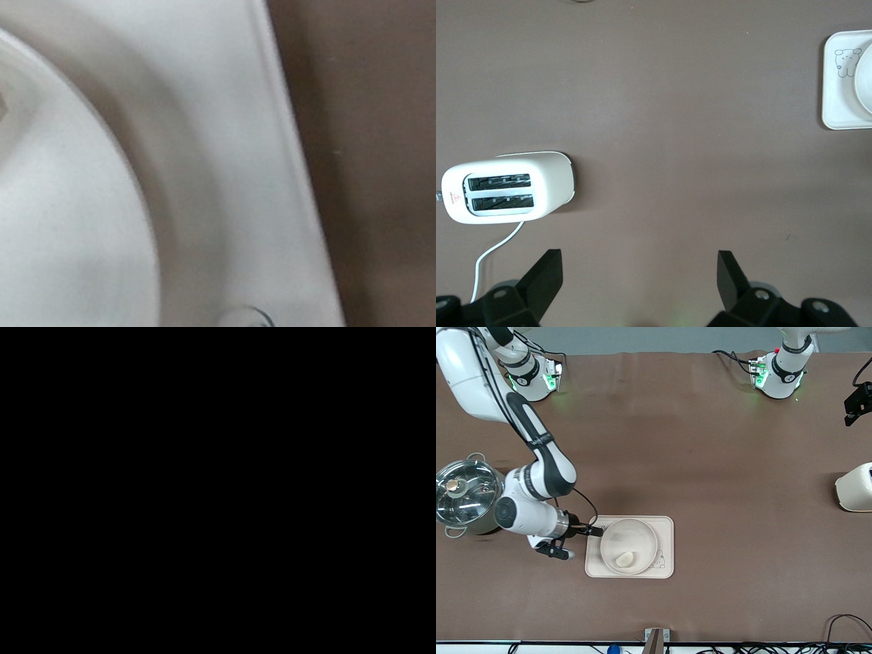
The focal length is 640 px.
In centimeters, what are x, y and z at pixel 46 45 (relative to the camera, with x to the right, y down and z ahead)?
(-6.5, -4.5, 24.2)

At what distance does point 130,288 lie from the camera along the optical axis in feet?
0.84

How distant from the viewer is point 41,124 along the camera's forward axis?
25.2cm

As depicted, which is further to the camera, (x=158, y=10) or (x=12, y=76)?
(x=12, y=76)

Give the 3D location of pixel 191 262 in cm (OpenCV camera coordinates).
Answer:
(-1.1, 3.9, 24.6)

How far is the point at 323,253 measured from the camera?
22.3 centimetres

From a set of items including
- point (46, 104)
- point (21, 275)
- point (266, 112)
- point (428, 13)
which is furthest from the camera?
point (21, 275)

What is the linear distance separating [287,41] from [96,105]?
77 mm

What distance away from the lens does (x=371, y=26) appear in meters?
0.21

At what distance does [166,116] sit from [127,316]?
0.287 feet

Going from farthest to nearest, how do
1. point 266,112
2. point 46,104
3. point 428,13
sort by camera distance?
point 46,104
point 266,112
point 428,13

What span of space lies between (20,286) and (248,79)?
0.14 meters

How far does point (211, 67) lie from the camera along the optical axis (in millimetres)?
223

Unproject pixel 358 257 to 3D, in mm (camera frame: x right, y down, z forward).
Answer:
(50, 34, 227)

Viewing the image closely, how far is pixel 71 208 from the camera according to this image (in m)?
0.26

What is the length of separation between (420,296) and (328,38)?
96 mm

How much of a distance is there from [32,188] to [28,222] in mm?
16

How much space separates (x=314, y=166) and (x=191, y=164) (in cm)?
4.5

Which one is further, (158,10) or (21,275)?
(21,275)

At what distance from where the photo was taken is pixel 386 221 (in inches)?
8.68

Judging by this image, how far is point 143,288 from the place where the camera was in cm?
25.5

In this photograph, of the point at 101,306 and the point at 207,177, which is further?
the point at 101,306

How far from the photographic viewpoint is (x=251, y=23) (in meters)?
0.21
